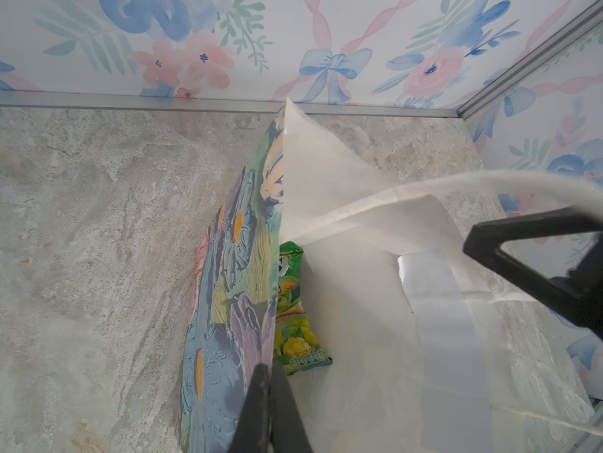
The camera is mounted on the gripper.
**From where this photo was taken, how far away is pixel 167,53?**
13.7 in

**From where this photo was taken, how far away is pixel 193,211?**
14.1 in

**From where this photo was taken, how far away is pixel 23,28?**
10.3 in

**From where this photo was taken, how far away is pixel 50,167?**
11.5 in

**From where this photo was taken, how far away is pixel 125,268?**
11.7 in

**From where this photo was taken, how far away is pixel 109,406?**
10.0 in

